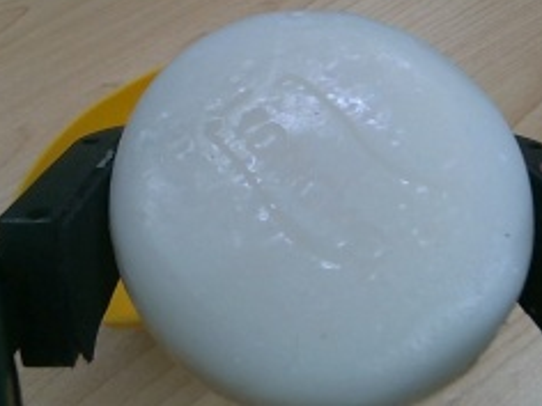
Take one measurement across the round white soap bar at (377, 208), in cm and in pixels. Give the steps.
Real size ≈ 6.1 cm
Edge pixels: (111, 208), (529, 208)
Size in the image = 529 - 111 = 418 px
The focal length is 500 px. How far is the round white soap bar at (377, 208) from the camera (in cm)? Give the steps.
Depth = focal length · real size / size in the image = 500 · 6.1 / 418 = 7.3 cm
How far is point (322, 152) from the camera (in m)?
0.07
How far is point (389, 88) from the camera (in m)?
0.08
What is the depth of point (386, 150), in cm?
7.2
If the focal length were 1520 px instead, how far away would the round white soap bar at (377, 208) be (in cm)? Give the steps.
Depth = focal length · real size / size in the image = 1520 · 6.1 / 418 = 22.2 cm
